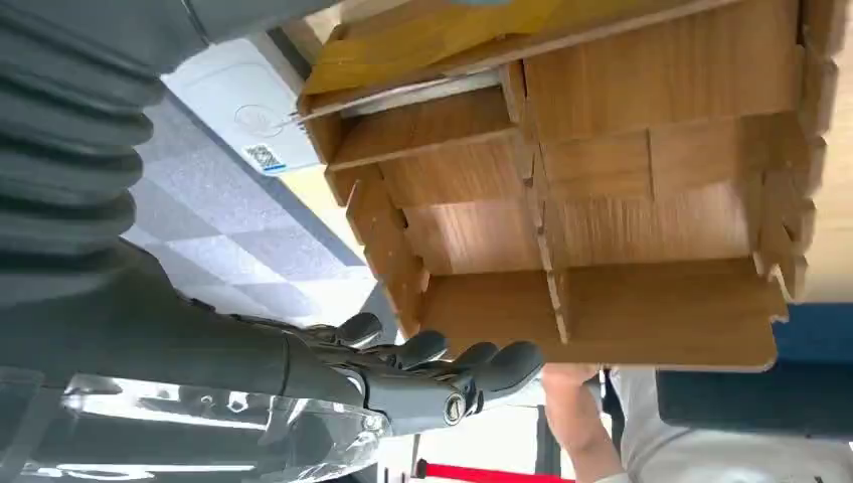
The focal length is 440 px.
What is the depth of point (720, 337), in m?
0.21
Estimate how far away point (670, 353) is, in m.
0.22
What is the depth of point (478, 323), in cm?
27.8
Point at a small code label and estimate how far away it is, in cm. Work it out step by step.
Pixel: (259, 153)
Opposite edges: (252, 145), (277, 172)
Span in pixels = √((277 - 252)² + (172 - 145)²) = 37 px
Physical span ≈ 2.6 cm
Distance from the camera = focal length · physical span / span in pixels = 440 · 2.6 / 37 = 30.9 cm
